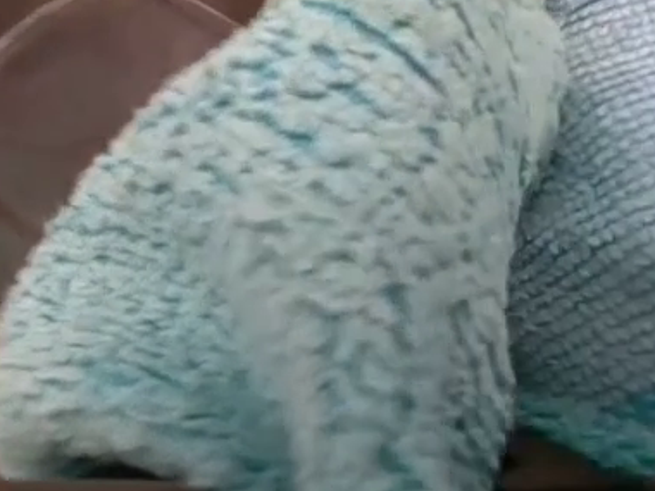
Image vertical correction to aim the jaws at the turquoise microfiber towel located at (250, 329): up
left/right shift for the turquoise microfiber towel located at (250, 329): left: 11 millimeters
